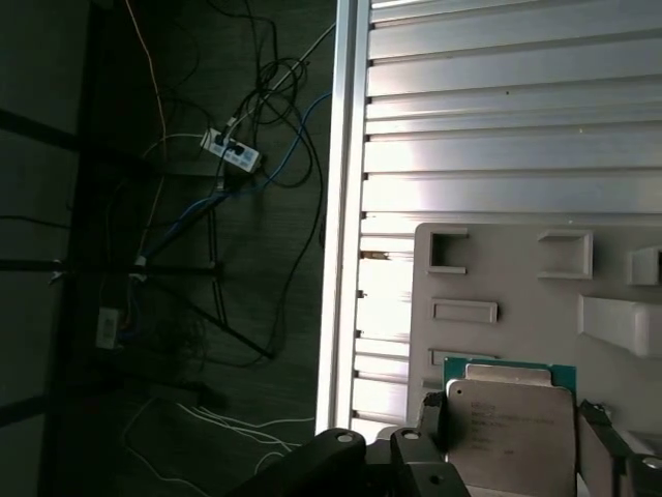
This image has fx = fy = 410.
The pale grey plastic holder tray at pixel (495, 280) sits 34.7 centimetres from the camera.
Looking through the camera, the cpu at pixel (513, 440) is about 14.0 centimetres away.
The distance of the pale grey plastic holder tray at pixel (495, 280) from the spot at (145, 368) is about 122.7 centimetres.
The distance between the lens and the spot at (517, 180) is 35.7 centimetres.
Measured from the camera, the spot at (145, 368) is 128.3 centimetres away.
